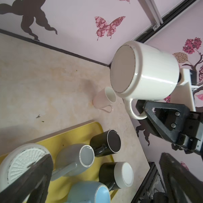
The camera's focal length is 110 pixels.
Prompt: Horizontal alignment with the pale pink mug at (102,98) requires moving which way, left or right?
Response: left

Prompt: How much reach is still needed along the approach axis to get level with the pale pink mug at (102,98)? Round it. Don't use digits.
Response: sixteen inches

